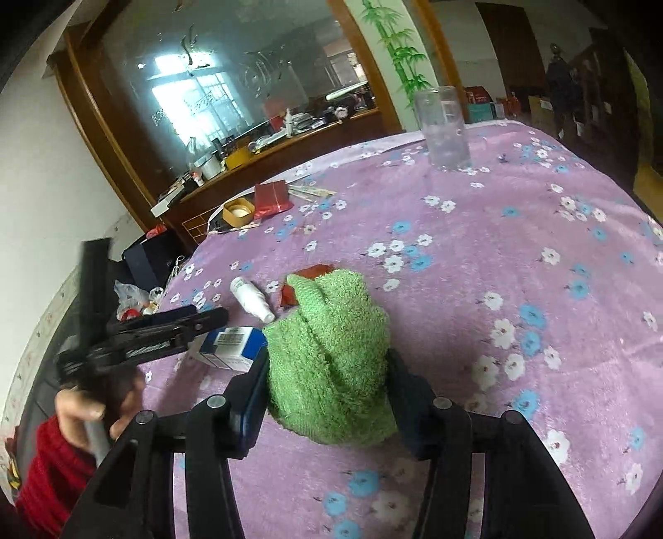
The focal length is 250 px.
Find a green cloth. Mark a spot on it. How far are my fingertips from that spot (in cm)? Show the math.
Where the fingertips would meet: at (328, 356), depth ≈ 12.9 cm
Green cloth: at (327, 363), depth ≈ 10.1 cm
Forward = object depth - fingertip depth = 10.1 - 12.9 = -2.8 cm
Right of the fingertips ≈ -0.1 cm
Down from the fingertips ≈ -0.5 cm
Distance = √(forward² + right² + down²) = √((-2.8)² + (-0.1)² + (-0.5)²) = 2.8 cm
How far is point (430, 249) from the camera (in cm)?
27.0
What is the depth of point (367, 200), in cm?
40.6
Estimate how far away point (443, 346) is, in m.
0.187
